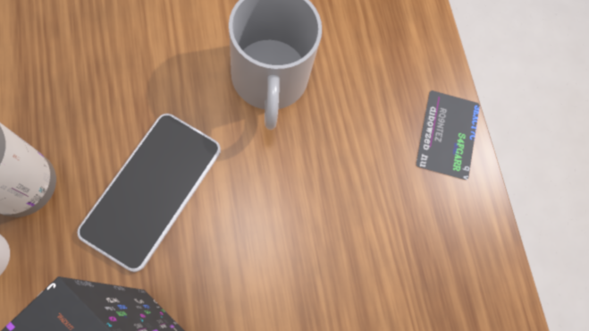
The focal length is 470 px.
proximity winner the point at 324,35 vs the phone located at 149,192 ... phone located at 149,192
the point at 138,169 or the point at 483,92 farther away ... point at 483,92
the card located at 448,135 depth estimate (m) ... 0.486
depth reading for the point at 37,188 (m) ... 0.398
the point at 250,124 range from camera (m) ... 0.467
